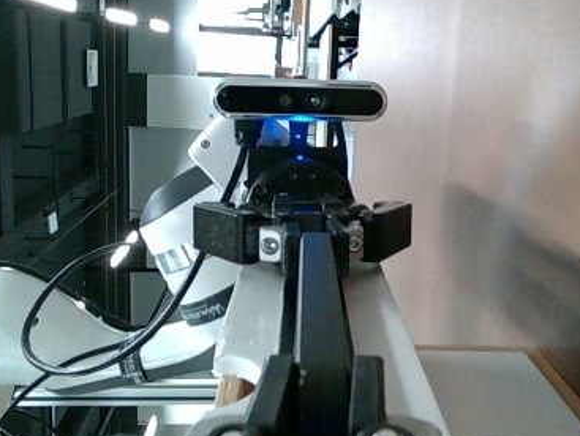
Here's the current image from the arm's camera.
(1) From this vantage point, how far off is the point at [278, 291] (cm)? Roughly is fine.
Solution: about 26 cm
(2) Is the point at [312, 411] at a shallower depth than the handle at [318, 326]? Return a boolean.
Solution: true
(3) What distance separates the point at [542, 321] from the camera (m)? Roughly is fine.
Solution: about 0.40 m
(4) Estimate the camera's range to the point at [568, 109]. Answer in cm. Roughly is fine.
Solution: about 37 cm
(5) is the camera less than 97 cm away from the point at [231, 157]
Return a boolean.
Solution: true
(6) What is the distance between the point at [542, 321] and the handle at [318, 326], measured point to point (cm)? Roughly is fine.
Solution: about 28 cm
